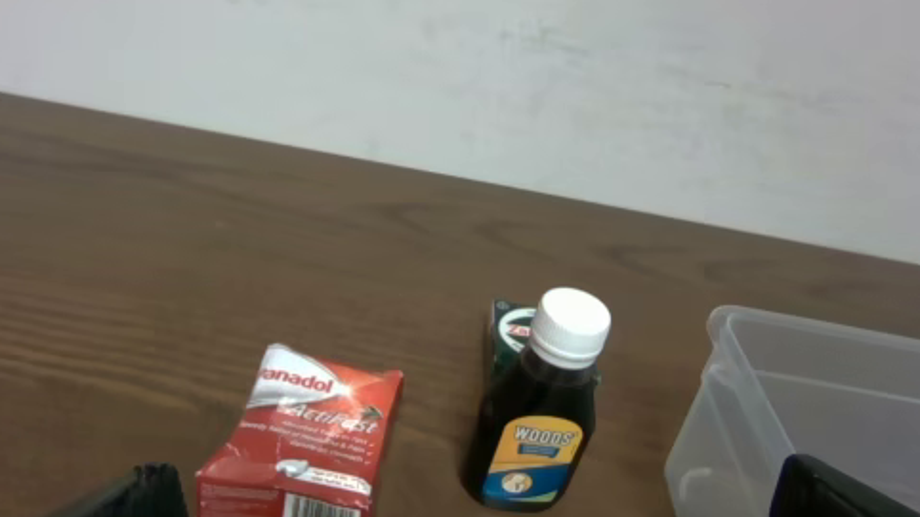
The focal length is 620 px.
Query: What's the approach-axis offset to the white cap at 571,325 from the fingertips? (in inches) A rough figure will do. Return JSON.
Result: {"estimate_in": 6}
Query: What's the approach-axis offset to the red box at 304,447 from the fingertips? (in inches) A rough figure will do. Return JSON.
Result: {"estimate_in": 5}
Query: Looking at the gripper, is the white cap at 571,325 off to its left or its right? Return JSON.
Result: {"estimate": "right"}
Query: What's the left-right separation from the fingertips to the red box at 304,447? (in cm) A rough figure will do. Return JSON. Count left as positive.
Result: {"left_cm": 7}
